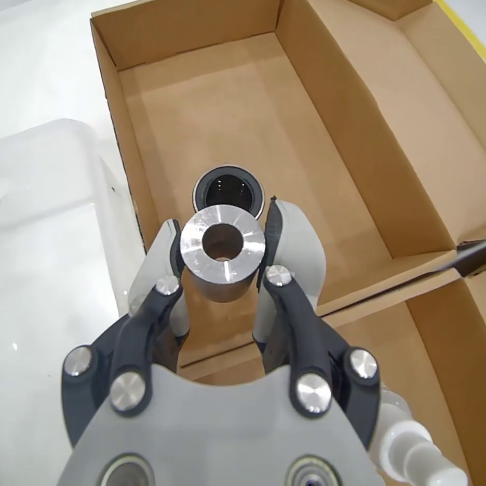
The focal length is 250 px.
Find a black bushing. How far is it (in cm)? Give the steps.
Location: (229, 192)
Edge pixels: (195, 186), (263, 194)
Size in pixels = √((263 − 195)² + (194 − 186)²) = 68 px
Actual size ≈ 4.8 cm
Distance = focal length × actual size ÷ size in pixels = 250 × 4.8 ÷ 68 = 17.6 cm
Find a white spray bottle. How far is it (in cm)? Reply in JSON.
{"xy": [418, 454], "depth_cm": 8.6}
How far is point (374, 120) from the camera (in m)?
0.20
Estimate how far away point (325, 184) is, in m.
0.25
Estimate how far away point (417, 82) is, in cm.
26.3
